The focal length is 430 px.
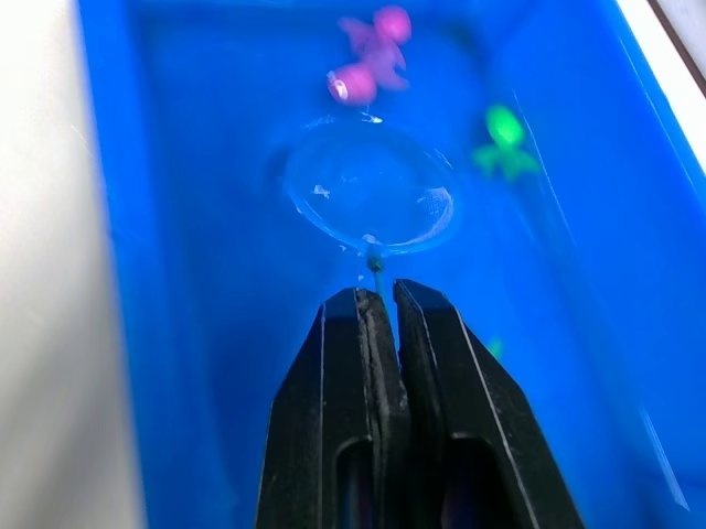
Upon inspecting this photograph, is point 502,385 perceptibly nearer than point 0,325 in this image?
Yes

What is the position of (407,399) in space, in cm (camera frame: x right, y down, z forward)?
(0.8, 2.0, 6.4)

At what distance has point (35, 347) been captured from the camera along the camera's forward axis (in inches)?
5.15

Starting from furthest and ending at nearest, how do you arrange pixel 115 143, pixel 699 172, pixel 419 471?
pixel 699 172
pixel 115 143
pixel 419 471

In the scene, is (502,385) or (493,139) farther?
(493,139)

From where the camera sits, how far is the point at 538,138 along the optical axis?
202 millimetres

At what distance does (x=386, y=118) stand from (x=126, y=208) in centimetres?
12.9

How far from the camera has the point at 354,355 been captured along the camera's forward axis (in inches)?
2.61

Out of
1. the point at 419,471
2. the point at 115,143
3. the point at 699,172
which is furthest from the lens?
the point at 699,172

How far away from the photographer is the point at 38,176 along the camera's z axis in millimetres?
147

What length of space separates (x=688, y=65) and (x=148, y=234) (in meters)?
0.383

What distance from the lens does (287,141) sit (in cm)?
17.5

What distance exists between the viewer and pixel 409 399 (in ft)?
0.226

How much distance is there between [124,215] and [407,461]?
0.079m

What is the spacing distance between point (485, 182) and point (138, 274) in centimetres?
16.0

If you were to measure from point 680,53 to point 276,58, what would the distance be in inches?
11.99

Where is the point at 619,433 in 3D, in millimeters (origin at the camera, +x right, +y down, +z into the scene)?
(111, 72, 177)

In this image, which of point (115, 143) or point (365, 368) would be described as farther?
point (115, 143)

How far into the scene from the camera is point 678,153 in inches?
6.18

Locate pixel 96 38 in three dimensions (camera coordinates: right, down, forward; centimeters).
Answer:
(-6.7, -5.8, 11.1)

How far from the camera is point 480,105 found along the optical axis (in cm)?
21.5

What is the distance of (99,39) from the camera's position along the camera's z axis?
0.112 meters

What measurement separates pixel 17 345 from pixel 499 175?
0.199 m
